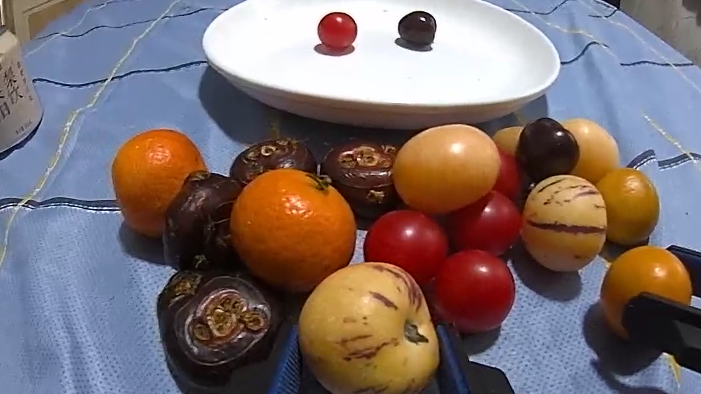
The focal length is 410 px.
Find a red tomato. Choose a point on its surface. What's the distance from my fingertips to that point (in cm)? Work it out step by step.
Where the fingertips would meet: pixel (366, 339), depth ≈ 13.1 cm
Red tomato: pixel (473, 282), depth ≈ 12.9 cm
Forward = object depth - fingertip depth = 12.9 - 13.1 = -0.2 cm
Right of the fingertips ≈ 3.5 cm
Down from the fingertips ≈ -1.9 cm
Straight-line distance = sqrt(forward^2 + right^2 + down^2) = sqrt((-0.2)^2 + 3.5^2 + (-1.9)^2) = 4.0 cm
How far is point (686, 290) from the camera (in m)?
0.115
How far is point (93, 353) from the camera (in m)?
0.125
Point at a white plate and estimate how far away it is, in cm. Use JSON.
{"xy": [488, 61], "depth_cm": 29.2}
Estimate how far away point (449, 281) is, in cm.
13.2
